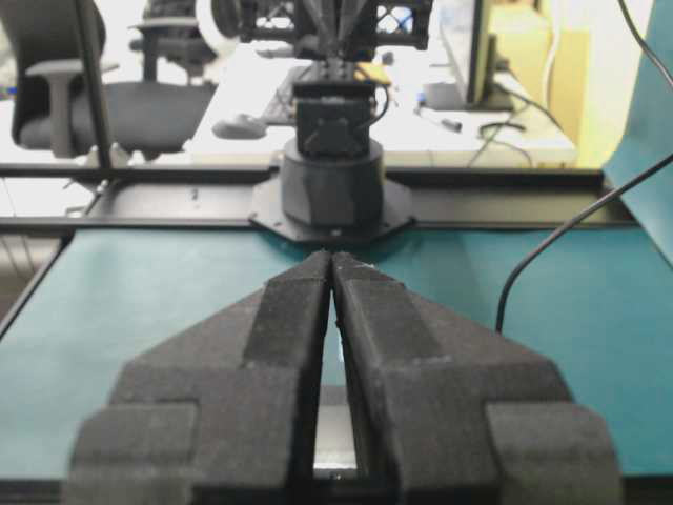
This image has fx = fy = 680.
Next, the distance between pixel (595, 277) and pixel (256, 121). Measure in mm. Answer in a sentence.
I'd say 589 millimeters.
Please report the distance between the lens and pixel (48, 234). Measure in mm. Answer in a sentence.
Its depth is about 756 millimeters.
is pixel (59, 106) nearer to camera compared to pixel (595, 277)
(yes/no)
No
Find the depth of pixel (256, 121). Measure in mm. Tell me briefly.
Close to 1076 millimeters.
